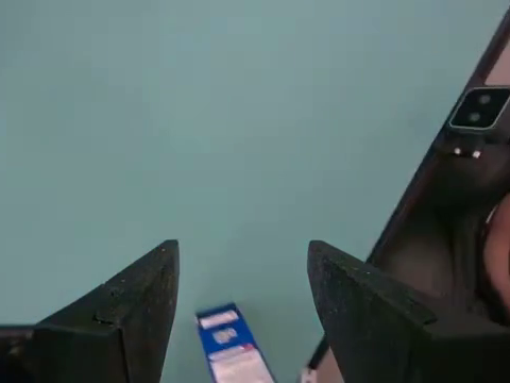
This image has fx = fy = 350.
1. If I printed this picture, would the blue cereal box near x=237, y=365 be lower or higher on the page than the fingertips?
The blue cereal box near x=237, y=365 is lower in the picture.
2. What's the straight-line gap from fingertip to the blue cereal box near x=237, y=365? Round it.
Distance from the claw tips to the blue cereal box near x=237, y=365 is estimated at 0.18 m.
